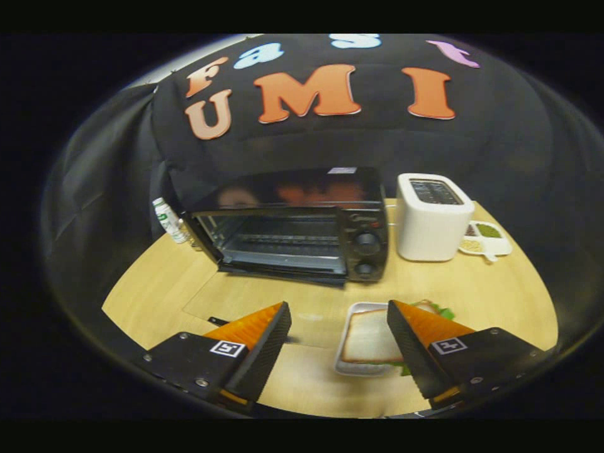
When you look at this photo, can you tell me which of the two, the black toaster oven @ (365, 217) or the small white dish @ (487, 239), is positioned farther away from the camera that took it?
Answer: As for the black toaster oven @ (365, 217) and the small white dish @ (487, 239), the farther away is the small white dish.
I'm trying to tell which is farther from the camera, the green label @ (170, 219) or the small white tray @ (360, 369).
Answer: Of the green label @ (170, 219) and the small white tray @ (360, 369), the one farther from the camera is the green label.
How far away does point (416, 293) sit from the point where this was shot in centimetres?
Answer: In this image, the depth of point (416, 293) is roughly 30.1 centimeters.
